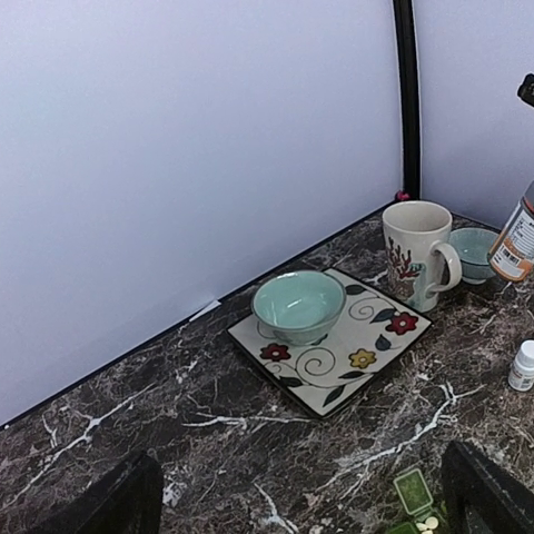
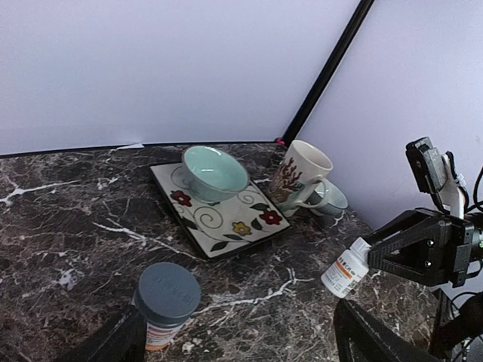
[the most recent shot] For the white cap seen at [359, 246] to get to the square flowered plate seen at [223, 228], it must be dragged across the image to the left.
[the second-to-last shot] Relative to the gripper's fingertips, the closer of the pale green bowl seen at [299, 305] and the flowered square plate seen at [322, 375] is the flowered square plate.
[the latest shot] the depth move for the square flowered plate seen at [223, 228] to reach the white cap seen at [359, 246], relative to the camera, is closer
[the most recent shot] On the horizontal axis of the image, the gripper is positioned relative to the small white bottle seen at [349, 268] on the left.
